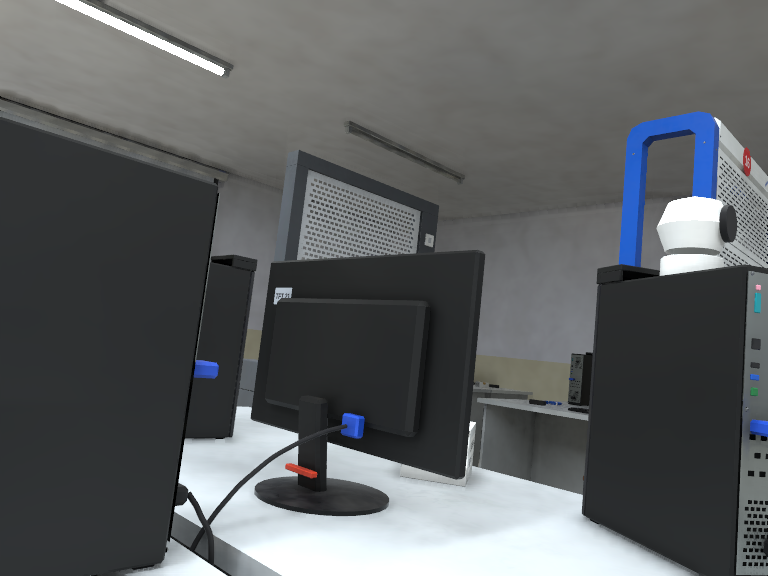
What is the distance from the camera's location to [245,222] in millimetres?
6382

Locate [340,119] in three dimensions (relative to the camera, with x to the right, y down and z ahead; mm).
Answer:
(-331, -1282, 4471)

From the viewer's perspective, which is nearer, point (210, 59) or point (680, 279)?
point (680, 279)

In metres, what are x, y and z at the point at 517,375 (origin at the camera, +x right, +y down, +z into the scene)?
(1.424, 0.933, 6.270)

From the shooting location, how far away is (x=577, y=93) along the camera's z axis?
364.0 cm

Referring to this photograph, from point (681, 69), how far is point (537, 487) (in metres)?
2.964

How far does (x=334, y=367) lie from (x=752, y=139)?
4.230m

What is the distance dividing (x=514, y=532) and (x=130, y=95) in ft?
15.044

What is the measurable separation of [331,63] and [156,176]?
3.318 m

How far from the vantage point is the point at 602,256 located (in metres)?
5.808

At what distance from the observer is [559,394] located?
5.901 m

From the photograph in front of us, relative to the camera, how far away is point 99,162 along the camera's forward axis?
1.666 feet

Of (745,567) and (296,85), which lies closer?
(745,567)

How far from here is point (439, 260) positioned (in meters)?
0.797

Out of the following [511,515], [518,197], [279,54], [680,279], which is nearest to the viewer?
[680,279]

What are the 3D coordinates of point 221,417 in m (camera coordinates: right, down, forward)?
(-0.347, 0.276, 1.254)

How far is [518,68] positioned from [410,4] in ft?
2.735

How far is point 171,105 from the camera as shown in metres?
4.565

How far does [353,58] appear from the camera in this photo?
3.513 m

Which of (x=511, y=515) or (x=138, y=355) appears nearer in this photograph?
(x=138, y=355)

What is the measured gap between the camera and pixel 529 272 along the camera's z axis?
250.52 inches

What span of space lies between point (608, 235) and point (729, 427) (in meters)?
5.476

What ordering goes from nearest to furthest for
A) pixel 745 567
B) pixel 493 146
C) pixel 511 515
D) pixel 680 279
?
1. pixel 745 567
2. pixel 680 279
3. pixel 511 515
4. pixel 493 146
